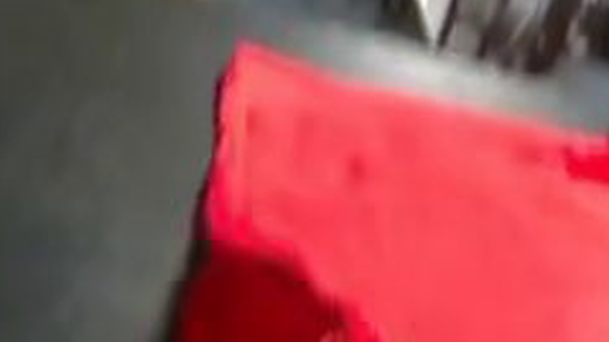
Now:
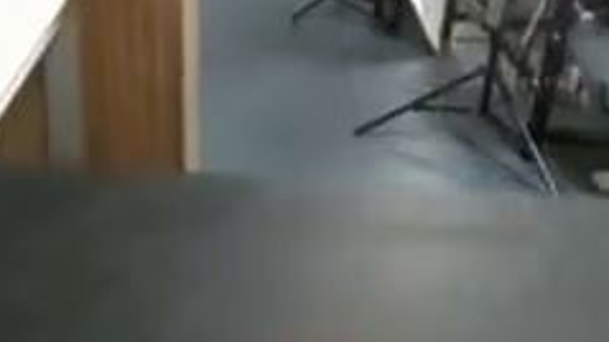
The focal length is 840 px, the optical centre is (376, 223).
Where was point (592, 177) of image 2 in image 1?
hidden
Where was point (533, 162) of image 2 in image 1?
hidden
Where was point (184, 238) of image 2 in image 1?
[186, 16]
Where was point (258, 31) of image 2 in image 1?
out of view
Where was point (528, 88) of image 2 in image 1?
hidden
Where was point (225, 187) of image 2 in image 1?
out of view
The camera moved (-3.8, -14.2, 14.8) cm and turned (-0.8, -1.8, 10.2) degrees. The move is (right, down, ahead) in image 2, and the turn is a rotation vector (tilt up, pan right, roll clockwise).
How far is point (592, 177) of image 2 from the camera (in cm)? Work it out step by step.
Same point in image 1: hidden, so can't triangulate
Depth ~ 235.1 cm
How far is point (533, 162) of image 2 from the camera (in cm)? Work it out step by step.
Same point in image 1: hidden, so can't triangulate
Depth ~ 238.5 cm
